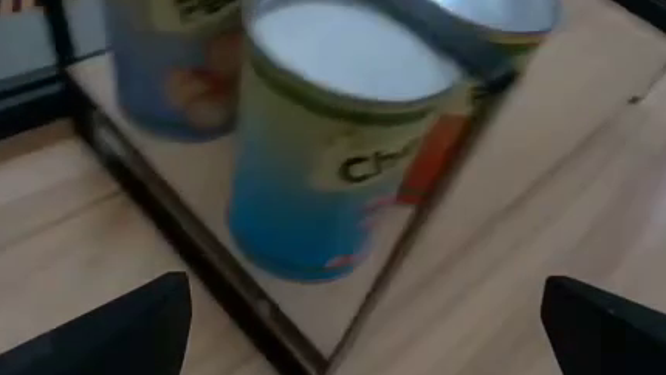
Say the depth of the spot at pixel 539,132. (in inches) Return JSON.
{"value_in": 12.1}
what depth is the spot at pixel 499,175 at
(in inches) Return JSON.
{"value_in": 10.8}
How far is the spot at pixel 236,93 away from the spot at pixel 33,237 (inches)? Return JSON.
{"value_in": 4.8}
